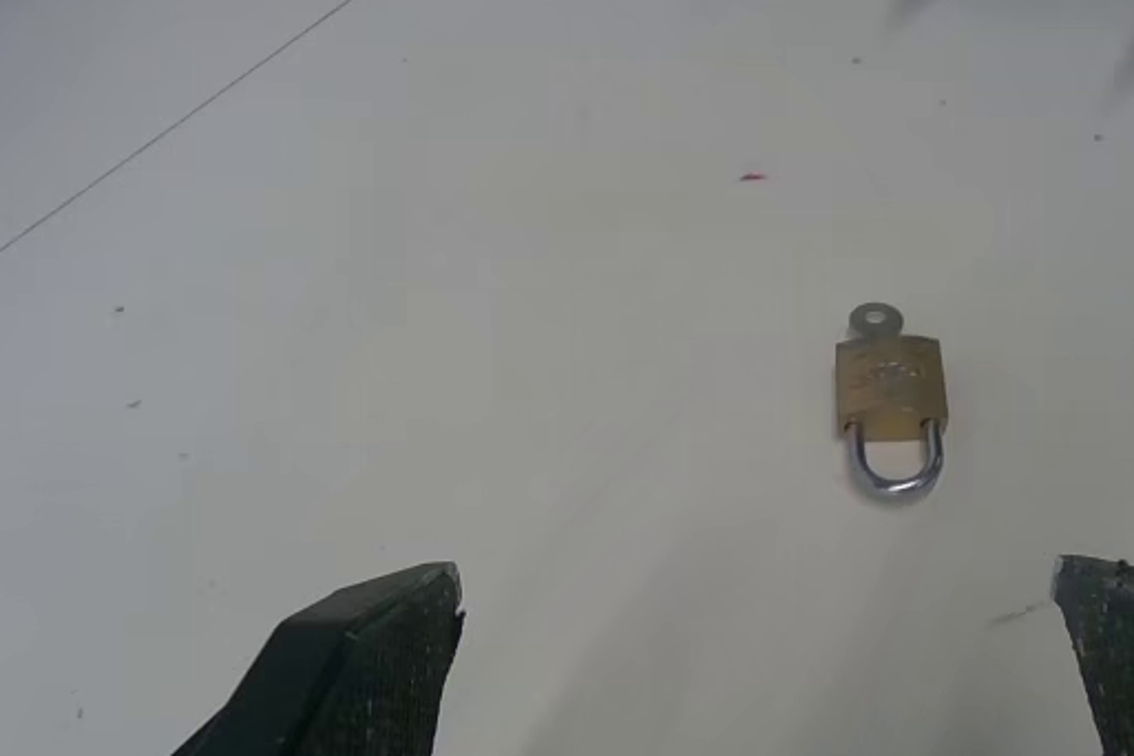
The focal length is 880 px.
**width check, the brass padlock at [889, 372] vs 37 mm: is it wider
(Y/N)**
N

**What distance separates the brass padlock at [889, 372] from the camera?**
The depth is 0.189 m.

